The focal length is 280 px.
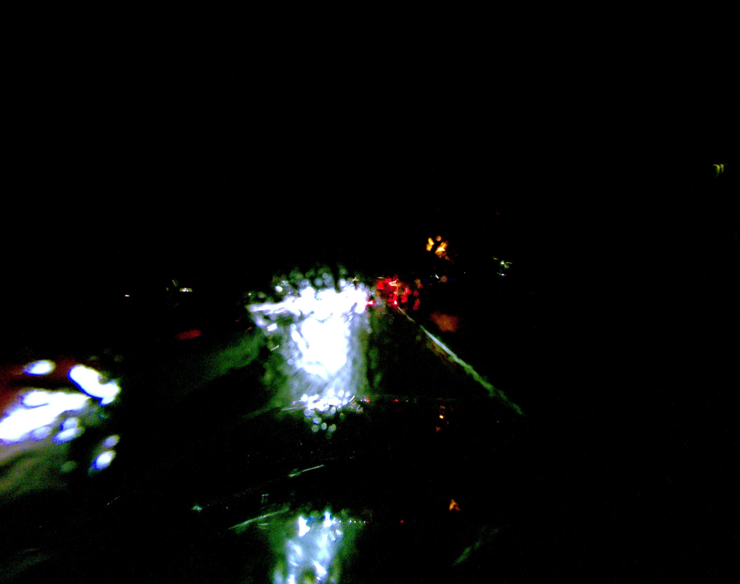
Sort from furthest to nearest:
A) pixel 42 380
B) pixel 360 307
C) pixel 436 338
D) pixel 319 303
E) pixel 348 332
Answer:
pixel 319 303, pixel 360 307, pixel 348 332, pixel 436 338, pixel 42 380

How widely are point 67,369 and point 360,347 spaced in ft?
18.9

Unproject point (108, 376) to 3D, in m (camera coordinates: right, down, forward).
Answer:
(-2.32, 0.74, 2.41)

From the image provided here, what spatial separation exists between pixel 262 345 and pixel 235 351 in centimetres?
85

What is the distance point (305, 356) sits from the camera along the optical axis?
665 cm

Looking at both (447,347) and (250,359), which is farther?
(447,347)

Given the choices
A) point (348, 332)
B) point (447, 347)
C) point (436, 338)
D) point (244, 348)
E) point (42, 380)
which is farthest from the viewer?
point (348, 332)

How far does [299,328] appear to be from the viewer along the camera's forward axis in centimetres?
1161

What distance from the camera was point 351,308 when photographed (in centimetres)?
1383

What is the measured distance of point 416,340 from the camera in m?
8.41

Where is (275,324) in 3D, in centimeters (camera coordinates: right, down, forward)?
(-208, 69, 575)

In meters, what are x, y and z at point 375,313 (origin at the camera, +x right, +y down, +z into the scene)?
(0.02, 1.14, 13.88)

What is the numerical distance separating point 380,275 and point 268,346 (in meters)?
8.88

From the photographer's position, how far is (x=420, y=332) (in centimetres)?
996

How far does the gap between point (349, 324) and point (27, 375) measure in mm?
10890

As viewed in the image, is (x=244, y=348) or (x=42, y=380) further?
(x=244, y=348)

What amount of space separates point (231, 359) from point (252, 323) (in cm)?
96

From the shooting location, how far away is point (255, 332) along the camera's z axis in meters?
5.10

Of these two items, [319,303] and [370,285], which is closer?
[370,285]

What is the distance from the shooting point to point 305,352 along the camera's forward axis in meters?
7.05

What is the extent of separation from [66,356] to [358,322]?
36.4ft

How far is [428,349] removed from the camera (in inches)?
284

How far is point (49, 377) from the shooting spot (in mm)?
2294
